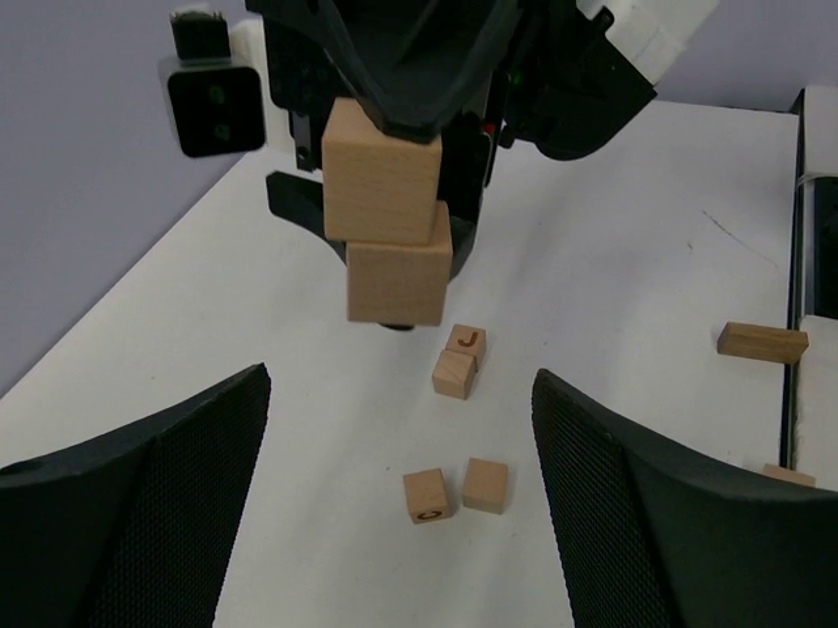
Q1. Assuming identical actual sizes, which would cover fewer pixels: the plain light-tan wood block @ 380,177 or the tan wood block @ 487,478?
[A] the tan wood block
[B] the plain light-tan wood block
A1. [A] the tan wood block

Q2. If a radar at the camera scanned the scene, which of the tan wood block @ 487,478 or the plain light-tan wood block @ 380,177 would give the longer echo delay?
[A] the tan wood block
[B] the plain light-tan wood block
A2. [A] the tan wood block

